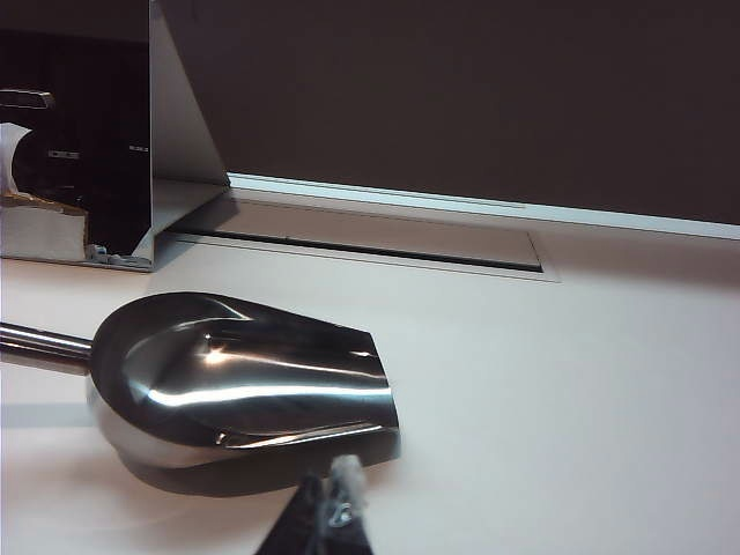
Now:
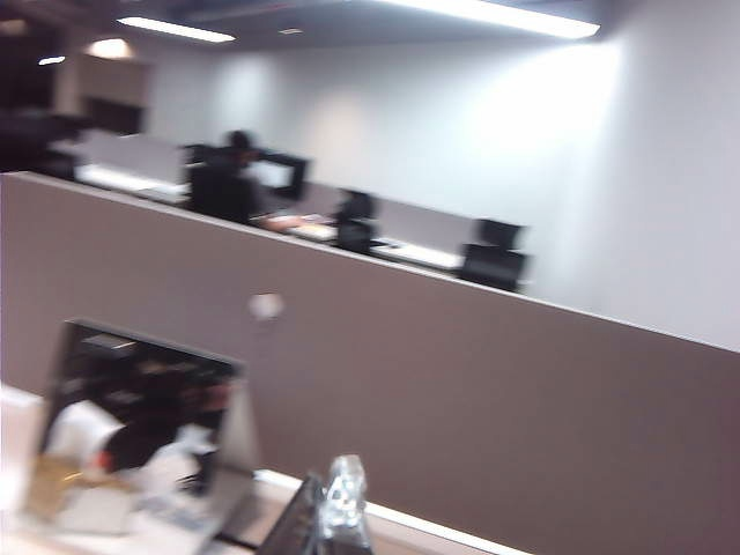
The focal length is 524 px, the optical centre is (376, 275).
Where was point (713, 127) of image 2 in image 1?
out of view
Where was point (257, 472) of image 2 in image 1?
[229, 179]
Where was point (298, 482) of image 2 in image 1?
[280, 183]
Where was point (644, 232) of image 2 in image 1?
out of view
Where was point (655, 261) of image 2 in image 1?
out of view
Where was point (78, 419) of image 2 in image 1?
out of view
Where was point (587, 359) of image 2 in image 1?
out of view
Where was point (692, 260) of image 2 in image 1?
out of view
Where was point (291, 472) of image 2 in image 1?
[269, 172]
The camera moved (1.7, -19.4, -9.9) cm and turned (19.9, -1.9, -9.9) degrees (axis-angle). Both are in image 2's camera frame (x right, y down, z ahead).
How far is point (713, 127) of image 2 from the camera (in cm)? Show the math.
Match in image 1: out of view, so can't triangulate
Estimated depth ≈ 176.3 cm
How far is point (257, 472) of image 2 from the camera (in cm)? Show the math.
Match in image 1: (229, 179)
Lens distortion: small
Without the rotation = (229, 179) rotated by (-19.9, 1.9, 9.9) degrees = (252, 340)
Disparity in y = 340 - 472 = -132 px
Pixels from centre = 340 - 275 = 65 px
Depth = (focal length · move down - pixels from centre · move ahead) / disparity = (524 · (-19.4) - 65 · (-9.9)) / (-132) = (-10165.6 - (-643.5)) / (-132) = -9522.1 / (-132) = 72.1 cm
